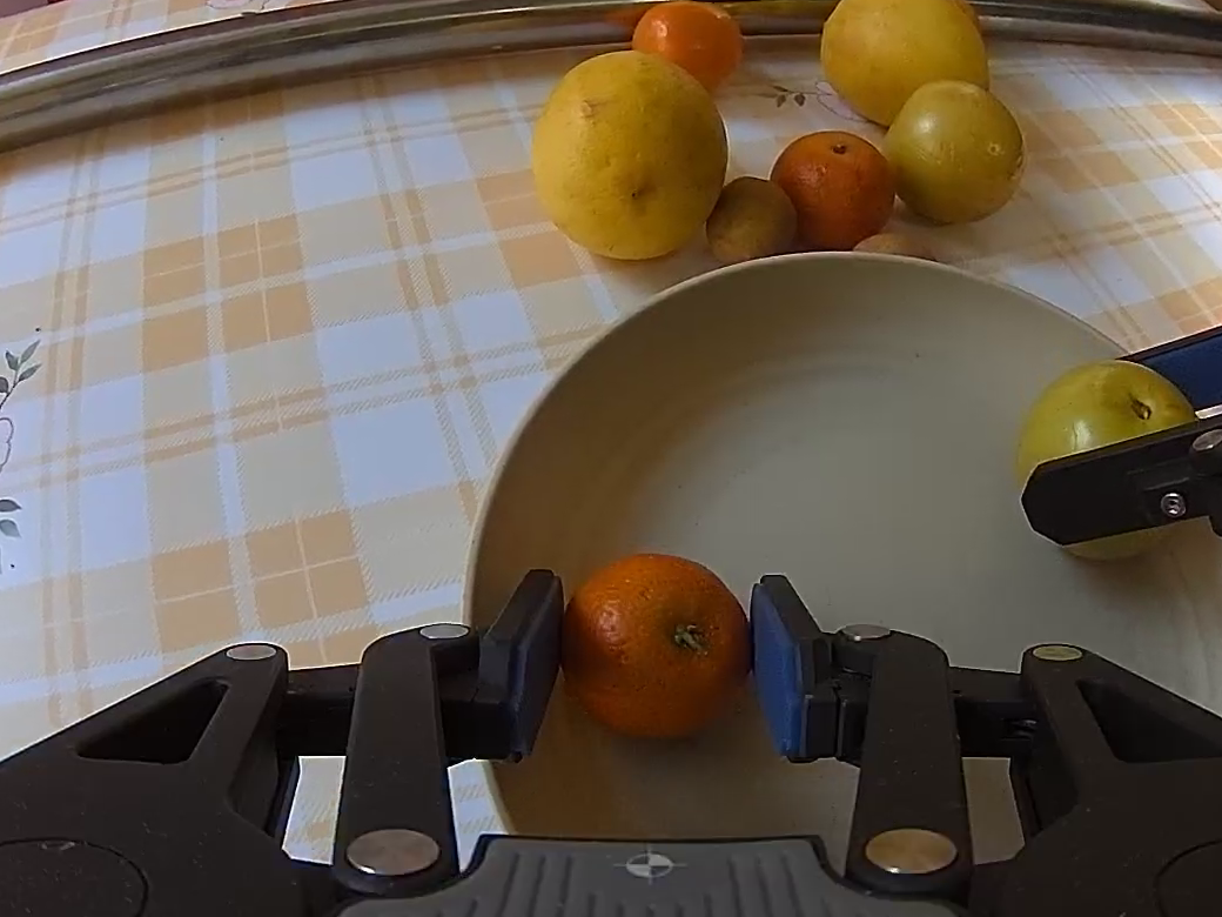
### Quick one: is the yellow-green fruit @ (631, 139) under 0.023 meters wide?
No.

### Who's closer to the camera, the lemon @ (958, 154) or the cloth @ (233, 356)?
It's the cloth.

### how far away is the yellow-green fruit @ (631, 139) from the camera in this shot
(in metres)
0.212 meters.

